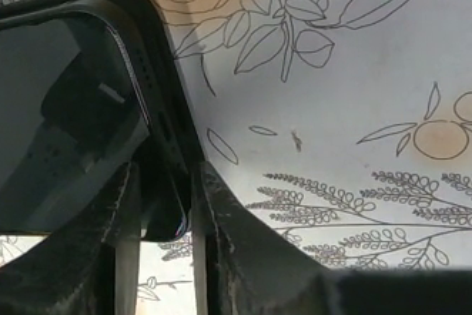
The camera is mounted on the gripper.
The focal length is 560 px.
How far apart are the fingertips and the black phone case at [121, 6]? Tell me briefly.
approx 4.6 cm
